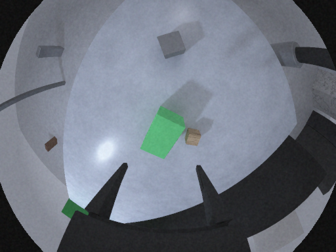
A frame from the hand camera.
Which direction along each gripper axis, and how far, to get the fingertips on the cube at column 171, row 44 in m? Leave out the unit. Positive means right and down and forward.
[0.01, -0.16, 0.09]

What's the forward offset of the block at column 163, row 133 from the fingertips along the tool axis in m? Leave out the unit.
0.08

